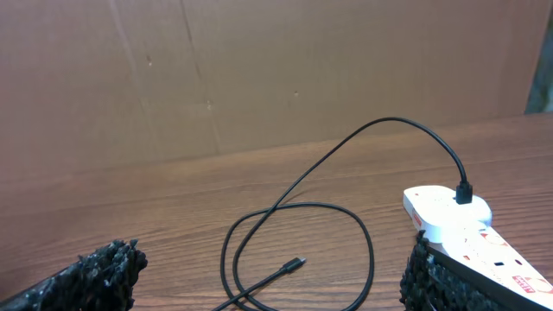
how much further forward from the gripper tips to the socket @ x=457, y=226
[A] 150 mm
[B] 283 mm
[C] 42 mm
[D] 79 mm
A
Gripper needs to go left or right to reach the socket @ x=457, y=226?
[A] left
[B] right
B
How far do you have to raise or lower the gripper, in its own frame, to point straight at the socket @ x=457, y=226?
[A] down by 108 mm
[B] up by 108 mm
A
